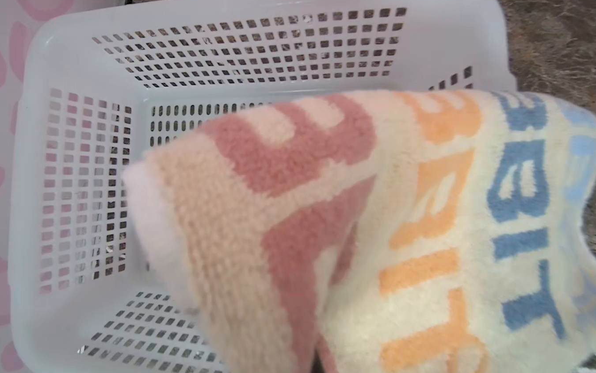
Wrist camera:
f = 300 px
closest to lens, the surface at (36, 27) or the surface at (323, 43) ... The surface at (323, 43).
real distance the surface at (315, 62) to the surface at (89, 278) ... 280 mm.
the surface at (588, 63) camera range ... 263 mm.
